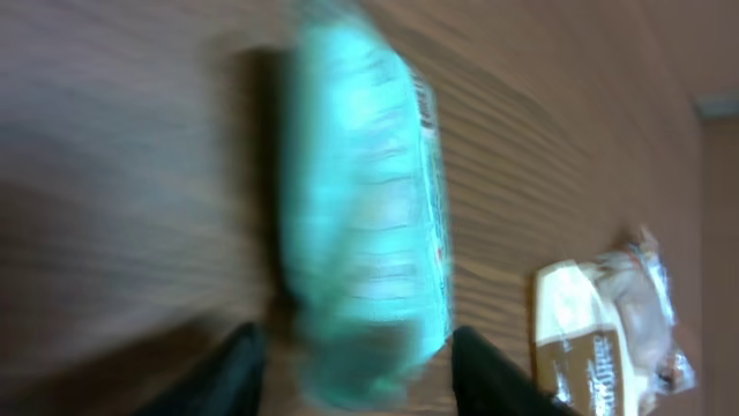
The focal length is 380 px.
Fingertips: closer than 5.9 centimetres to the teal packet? yes
